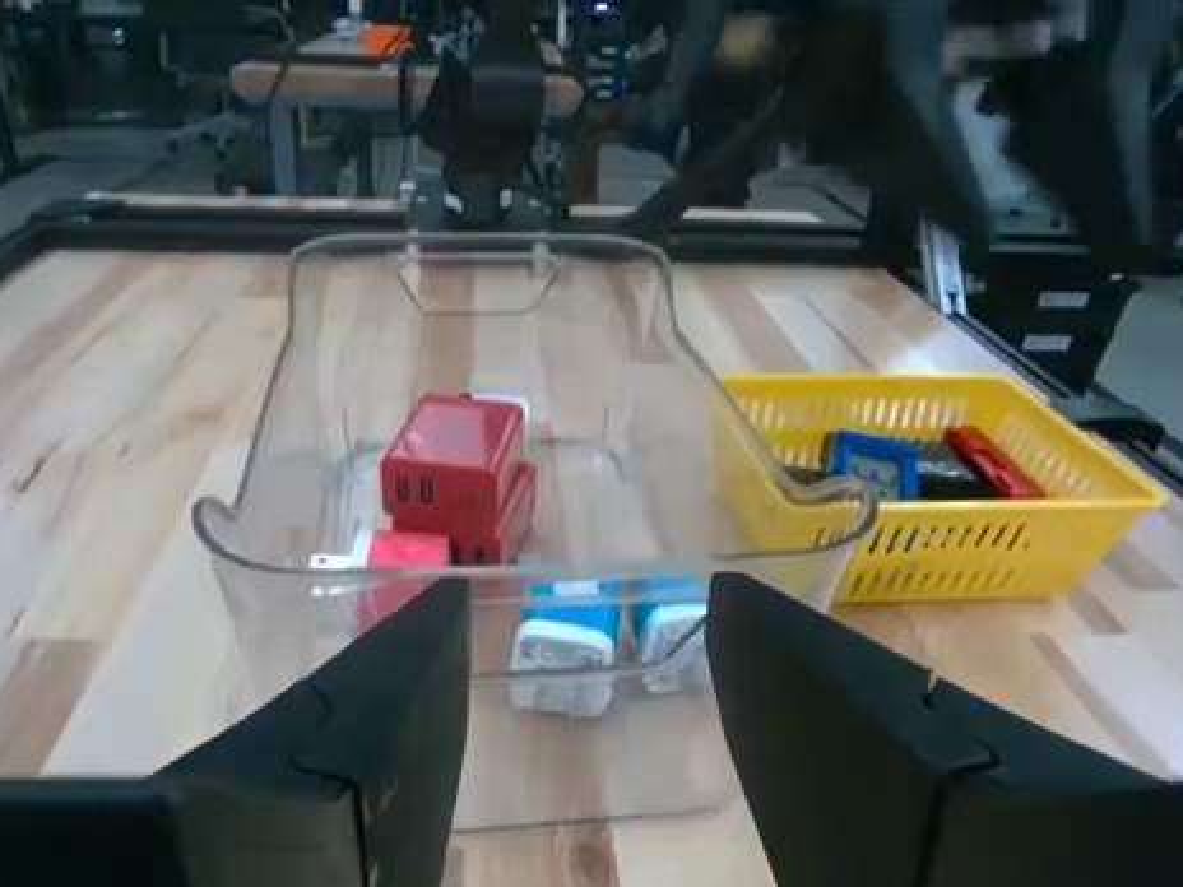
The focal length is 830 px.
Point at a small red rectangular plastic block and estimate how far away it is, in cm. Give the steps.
Location: (460, 442)
Endpoints: (385, 457), (514, 472)
Apparent size = √((514 - 385)² + (472 - 457)²) = 130 px
Real size ≈ 5.1 cm
Distance from the camera = focal length × real size / apparent size = 830 × 5.1 / 130 = 32.6 cm
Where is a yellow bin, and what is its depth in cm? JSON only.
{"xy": [954, 549], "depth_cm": 32.3}
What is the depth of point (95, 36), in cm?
449.2
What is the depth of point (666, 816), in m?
0.264
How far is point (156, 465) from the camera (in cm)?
42.1
